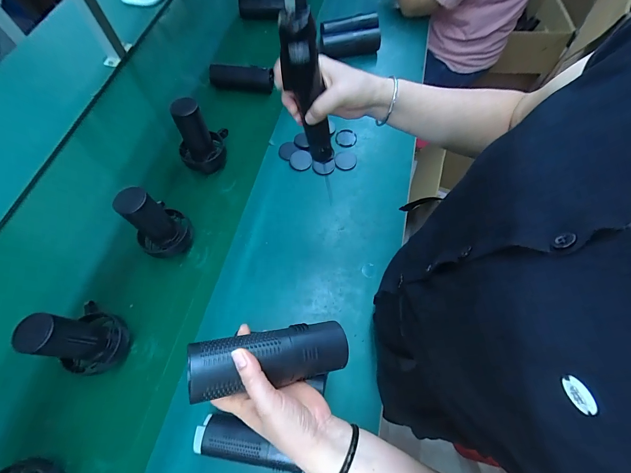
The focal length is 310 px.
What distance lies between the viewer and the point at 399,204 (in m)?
0.67

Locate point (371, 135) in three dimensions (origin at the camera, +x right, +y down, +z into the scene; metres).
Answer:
(0.134, -0.241, 0.731)

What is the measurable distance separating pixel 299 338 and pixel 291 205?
374mm

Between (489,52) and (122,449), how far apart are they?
57.18 inches

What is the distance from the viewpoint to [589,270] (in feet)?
0.52

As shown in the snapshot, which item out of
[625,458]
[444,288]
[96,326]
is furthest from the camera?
[96,326]

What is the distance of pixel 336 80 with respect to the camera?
354 mm

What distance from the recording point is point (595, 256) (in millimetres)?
160

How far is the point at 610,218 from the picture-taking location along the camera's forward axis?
0.16 meters

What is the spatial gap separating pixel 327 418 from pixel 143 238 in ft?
1.46

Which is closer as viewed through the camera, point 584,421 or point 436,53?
point 584,421

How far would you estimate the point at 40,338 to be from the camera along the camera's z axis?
0.41m

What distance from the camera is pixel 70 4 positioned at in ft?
2.43

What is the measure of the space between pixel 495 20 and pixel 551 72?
3.227 feet

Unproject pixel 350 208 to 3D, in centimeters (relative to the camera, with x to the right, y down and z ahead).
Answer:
(7.5, -6.0, 65.8)

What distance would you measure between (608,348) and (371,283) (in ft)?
1.47

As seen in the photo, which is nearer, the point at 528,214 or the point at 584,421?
the point at 584,421

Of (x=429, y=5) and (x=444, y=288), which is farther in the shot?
(x=429, y=5)

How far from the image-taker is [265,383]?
0.903 ft

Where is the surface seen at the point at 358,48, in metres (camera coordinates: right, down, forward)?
(0.124, -0.539, 0.875)

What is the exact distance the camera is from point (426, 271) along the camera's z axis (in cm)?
27.8

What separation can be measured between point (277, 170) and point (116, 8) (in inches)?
34.51

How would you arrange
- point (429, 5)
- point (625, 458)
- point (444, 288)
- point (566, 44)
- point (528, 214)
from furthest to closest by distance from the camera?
1. point (566, 44)
2. point (429, 5)
3. point (444, 288)
4. point (528, 214)
5. point (625, 458)
